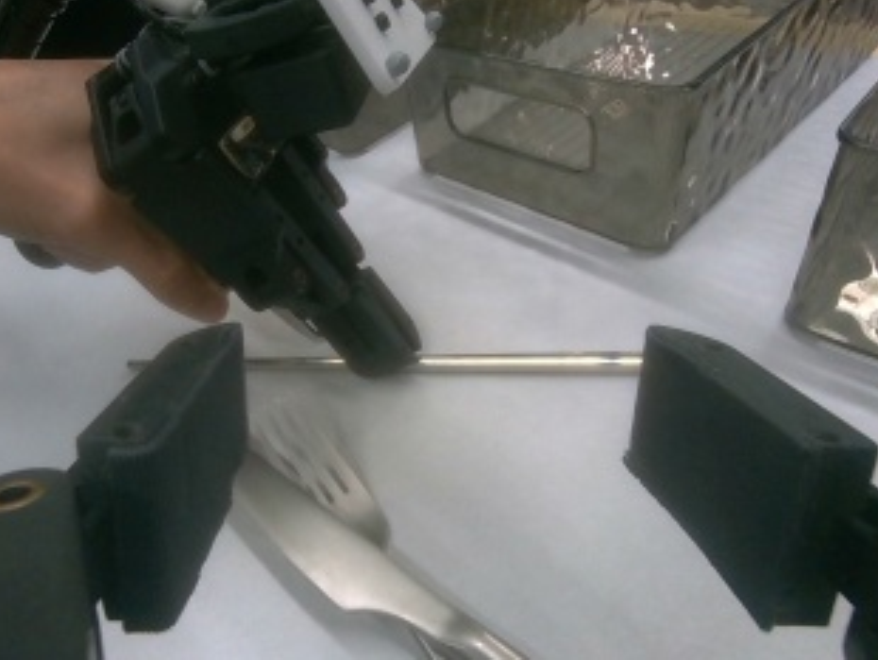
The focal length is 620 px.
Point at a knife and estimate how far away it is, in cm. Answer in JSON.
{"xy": [349, 567], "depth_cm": 18.0}
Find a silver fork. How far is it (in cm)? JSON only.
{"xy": [298, 448], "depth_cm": 22.9}
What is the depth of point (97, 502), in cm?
6.7
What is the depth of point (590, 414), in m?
0.217
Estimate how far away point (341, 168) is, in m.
0.374
